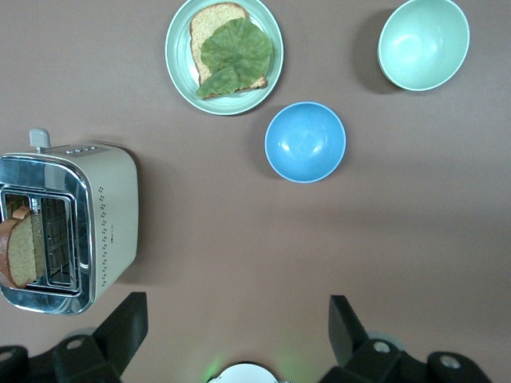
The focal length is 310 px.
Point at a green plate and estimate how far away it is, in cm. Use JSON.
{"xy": [184, 73], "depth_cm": 53.4}
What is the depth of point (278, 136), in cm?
53.8
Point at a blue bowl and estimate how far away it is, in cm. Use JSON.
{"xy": [306, 136], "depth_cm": 55.0}
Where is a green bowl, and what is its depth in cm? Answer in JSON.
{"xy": [425, 37], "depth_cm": 50.4}
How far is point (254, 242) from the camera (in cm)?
62.3
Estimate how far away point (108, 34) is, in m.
0.538
